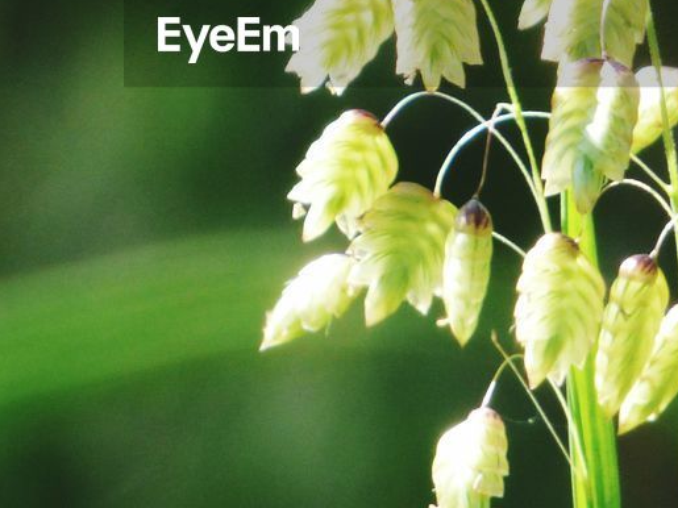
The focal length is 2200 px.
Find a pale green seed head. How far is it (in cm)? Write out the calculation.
Position in the image: (557, 308)
Edges: (552, 381), (562, 236)
Size in pixels = √((562 - 552)² + (381 - 236)²) = 145 px
True size ≈ 1.4 cm
Depth = focal length × true size / size in pixels = 2200 × 1.4 / 145 = 21.2 cm
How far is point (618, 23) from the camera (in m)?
0.204
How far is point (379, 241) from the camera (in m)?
0.215
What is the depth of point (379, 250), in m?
0.215
